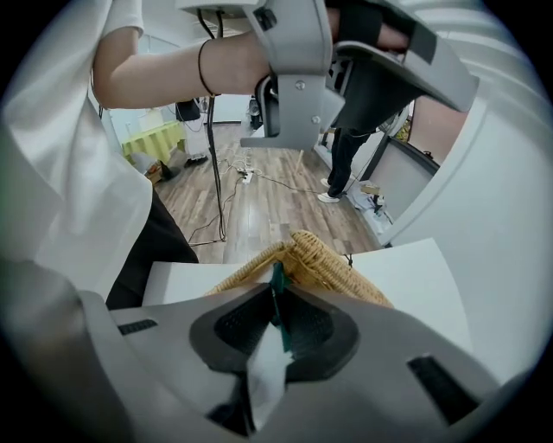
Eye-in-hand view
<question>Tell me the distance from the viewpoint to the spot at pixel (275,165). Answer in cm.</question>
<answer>About 207.3 cm.</answer>
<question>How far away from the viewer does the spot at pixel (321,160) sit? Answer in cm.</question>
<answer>About 235.0 cm.</answer>
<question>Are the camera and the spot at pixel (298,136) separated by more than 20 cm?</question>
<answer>No.</answer>
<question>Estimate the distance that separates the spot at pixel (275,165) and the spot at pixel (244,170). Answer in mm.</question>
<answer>About 526 mm.</answer>
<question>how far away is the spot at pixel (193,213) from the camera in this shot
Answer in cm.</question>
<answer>About 136.5 cm.</answer>
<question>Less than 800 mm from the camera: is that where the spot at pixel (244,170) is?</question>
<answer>No.</answer>
